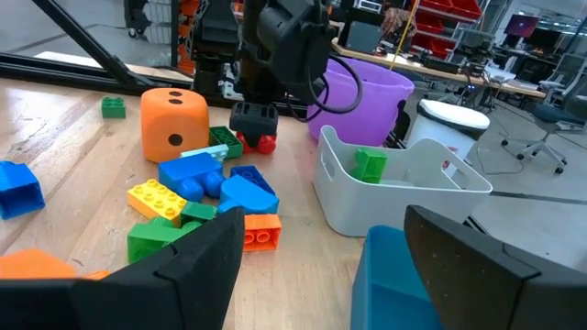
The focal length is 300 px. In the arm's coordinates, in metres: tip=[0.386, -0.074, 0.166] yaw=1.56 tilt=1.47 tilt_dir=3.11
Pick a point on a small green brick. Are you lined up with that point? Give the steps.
Small green brick: at (198, 212)
Where the gripper would land, going straight down: below the picture
Offset right in the picture ~ -0.082 m
Offset up in the picture ~ 0.145 m
Picture right, in the arm's axes = (cos(yaw), sin(yaw)) = (cos(1.56), sin(1.56)) = (0.011, 1.000)
Picture up, in the arm's axes = (-sin(yaw), cos(yaw)) = (-1.000, 0.011)
Move = offset right * picture right + offset up * picture up = -0.082 * (0.011, 1.000) + 0.145 * (-1.000, 0.011) = (-0.146, -0.080) m
Goal = tip + move = (0.386, -0.074) + (-0.146, -0.080) = (0.240, -0.154) m
Distance to move = sqrt((-0.146)**2 + (-0.080)**2) = 0.166 m
Lined up (within 0.02 m)? 0.166 >= 0.02, so no
